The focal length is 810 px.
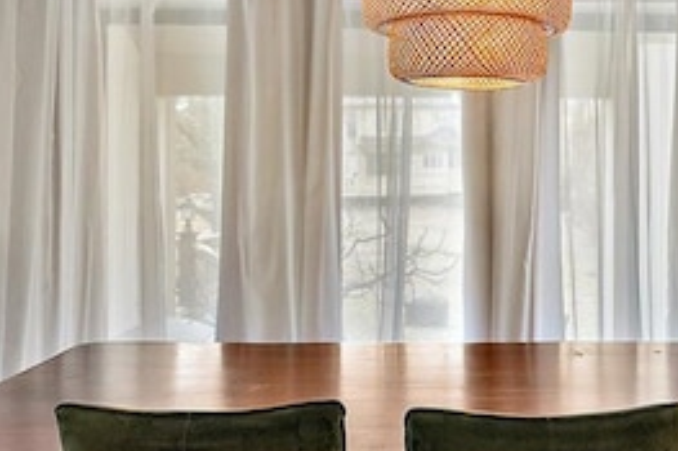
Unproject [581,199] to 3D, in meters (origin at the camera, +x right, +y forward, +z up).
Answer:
(1.00, 3.23, 0.11)

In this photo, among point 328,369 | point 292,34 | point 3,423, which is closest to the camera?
point 3,423

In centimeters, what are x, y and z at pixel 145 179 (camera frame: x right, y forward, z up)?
(-76, 344, 20)

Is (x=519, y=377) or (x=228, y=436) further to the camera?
(x=519, y=377)

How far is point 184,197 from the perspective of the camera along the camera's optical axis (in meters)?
3.47

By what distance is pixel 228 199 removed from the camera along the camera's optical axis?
337 cm

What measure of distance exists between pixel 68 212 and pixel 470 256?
1.62m

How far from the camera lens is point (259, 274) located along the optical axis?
3367 mm

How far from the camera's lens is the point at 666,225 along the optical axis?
3.18 metres

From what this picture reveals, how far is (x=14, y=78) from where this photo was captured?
136 inches

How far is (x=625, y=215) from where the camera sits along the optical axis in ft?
10.4

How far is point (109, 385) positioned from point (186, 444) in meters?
0.78

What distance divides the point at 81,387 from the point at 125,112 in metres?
1.62

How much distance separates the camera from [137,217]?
137 inches

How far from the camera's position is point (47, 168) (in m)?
3.46

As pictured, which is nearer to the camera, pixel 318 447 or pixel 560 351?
pixel 318 447

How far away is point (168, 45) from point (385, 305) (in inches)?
54.9

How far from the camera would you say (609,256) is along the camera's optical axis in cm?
323

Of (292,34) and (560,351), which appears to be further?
(292,34)

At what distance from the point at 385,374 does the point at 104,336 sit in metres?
1.73

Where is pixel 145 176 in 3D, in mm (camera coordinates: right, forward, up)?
(-762, 3437, 206)

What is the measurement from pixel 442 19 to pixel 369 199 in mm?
1612

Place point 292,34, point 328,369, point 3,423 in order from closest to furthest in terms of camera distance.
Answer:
point 3,423 < point 328,369 < point 292,34
